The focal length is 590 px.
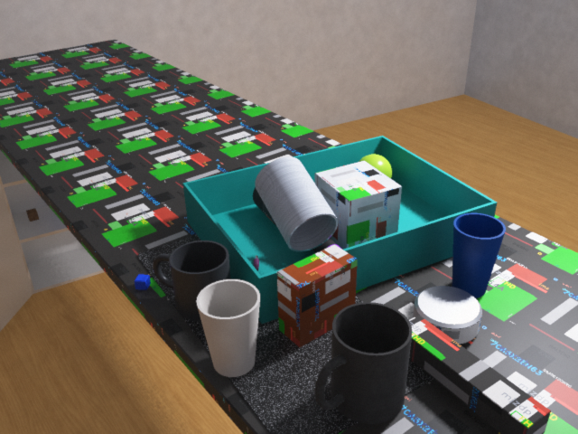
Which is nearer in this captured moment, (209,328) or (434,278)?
(209,328)

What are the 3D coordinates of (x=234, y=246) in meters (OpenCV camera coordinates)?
(-0.075, 0.040, 0.808)

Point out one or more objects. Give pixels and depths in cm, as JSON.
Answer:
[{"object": "cup", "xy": [475, 251], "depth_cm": 77.6}, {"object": "mug", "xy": [192, 282], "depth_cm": 75.7}, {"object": "box", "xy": [475, 382], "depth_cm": 64.2}]

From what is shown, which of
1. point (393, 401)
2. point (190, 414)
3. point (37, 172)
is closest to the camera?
point (393, 401)

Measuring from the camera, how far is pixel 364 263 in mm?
822

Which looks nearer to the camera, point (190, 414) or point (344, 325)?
point (344, 325)

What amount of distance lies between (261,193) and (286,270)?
0.514 ft

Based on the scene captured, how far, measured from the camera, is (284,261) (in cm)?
90.0

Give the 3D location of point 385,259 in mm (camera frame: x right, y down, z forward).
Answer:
(137, 60, 838)

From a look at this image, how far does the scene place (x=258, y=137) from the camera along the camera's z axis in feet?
4.357

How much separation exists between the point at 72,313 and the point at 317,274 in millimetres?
1788

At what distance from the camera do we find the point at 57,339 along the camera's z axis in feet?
6.985

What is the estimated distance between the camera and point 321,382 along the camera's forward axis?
59.7 centimetres

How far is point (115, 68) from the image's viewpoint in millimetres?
1819

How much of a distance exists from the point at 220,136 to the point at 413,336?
777 mm

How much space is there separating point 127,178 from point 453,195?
0.622 m

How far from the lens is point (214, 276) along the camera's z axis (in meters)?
0.761

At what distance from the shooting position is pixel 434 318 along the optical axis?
73.5 cm
